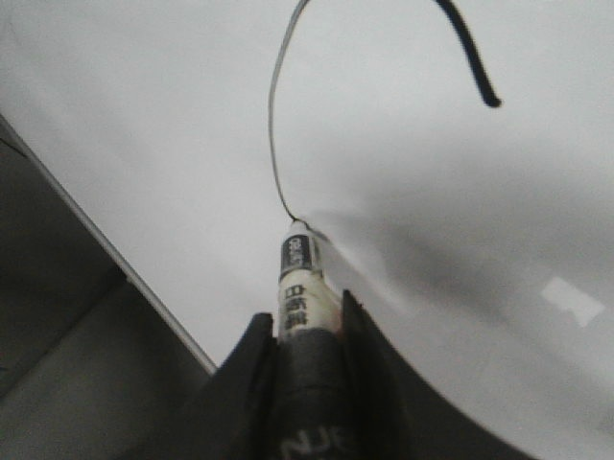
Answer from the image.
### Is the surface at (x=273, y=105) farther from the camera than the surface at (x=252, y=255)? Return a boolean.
false

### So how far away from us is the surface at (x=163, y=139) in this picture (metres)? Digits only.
0.272

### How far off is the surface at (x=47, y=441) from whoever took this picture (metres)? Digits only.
1.113

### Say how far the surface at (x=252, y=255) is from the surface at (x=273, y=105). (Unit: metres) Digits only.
0.092

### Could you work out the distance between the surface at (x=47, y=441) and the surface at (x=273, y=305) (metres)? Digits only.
1.138

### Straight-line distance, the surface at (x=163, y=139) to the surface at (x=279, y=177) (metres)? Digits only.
0.100

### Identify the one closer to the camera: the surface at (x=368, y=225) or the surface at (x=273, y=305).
surface at (x=368, y=225)

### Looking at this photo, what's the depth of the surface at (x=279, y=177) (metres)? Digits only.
0.205

